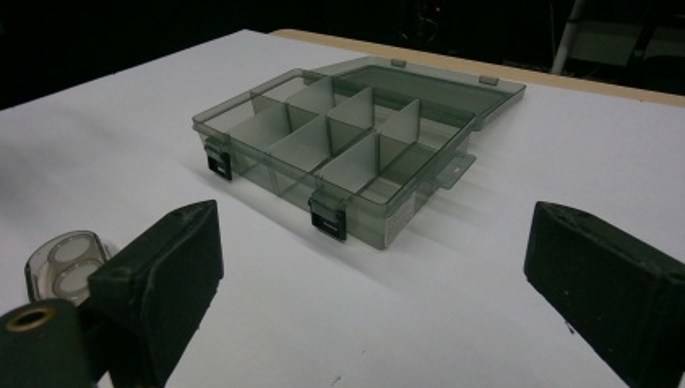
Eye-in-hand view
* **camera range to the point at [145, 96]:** 43.9 cm
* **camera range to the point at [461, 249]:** 22.3 cm
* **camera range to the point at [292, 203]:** 26.5 cm
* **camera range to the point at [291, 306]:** 20.0 cm
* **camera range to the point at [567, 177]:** 26.9 cm
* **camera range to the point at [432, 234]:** 23.5 cm
